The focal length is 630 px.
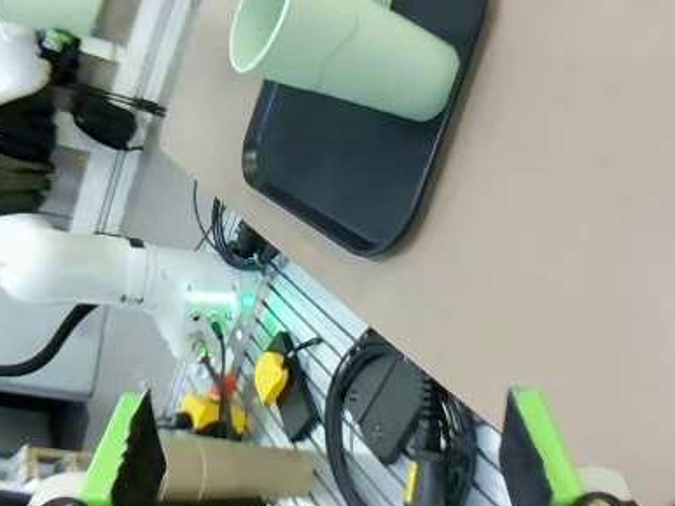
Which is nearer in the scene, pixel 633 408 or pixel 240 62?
pixel 633 408

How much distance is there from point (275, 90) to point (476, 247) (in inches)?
15.30

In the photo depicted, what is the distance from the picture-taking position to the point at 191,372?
100.8 centimetres

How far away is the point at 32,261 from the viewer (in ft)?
2.721

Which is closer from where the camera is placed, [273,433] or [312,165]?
[312,165]

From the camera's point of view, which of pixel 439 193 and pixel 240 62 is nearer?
pixel 240 62

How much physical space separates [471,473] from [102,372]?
416.7 cm

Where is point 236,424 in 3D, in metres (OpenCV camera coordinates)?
(-0.150, 0.260, 0.929)

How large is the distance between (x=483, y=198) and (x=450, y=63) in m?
0.111

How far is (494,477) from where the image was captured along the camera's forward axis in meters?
0.555

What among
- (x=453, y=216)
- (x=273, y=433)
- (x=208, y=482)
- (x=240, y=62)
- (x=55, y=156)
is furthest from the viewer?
(x=55, y=156)

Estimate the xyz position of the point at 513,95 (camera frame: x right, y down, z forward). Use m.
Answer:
(0.122, -0.108, 0.419)

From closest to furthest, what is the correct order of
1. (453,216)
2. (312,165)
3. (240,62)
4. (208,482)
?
(240,62)
(453,216)
(312,165)
(208,482)

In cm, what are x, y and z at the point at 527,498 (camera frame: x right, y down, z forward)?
(3.6, 4.6, 11.0)

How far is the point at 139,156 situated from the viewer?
418.4 centimetres

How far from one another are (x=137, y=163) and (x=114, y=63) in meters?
0.716

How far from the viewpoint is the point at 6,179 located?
3.554 m

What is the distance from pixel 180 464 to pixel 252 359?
0.277 metres

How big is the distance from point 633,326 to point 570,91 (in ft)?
0.505

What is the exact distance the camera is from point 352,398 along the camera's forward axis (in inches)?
28.87

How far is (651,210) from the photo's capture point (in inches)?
12.60

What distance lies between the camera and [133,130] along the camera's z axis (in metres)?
3.946

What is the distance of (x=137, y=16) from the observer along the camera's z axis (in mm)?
3849
